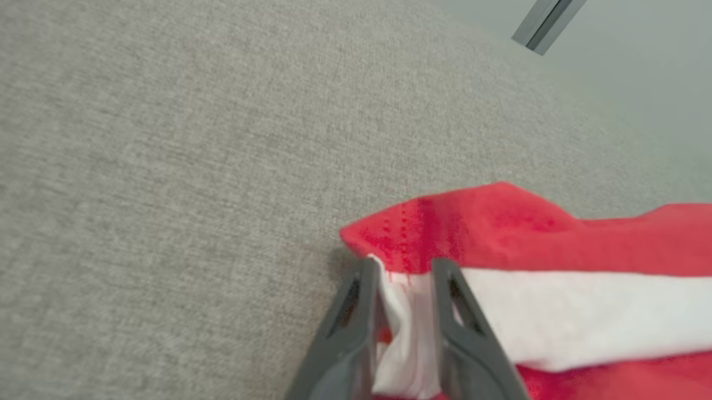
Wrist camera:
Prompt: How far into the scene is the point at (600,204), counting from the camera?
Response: 19.7cm

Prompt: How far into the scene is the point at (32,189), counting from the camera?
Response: 10.7cm

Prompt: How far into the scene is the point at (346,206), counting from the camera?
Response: 13.7cm

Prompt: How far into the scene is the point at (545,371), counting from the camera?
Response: 9.8cm

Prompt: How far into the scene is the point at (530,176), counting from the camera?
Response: 18.8cm

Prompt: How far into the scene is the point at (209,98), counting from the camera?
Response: 14.5cm

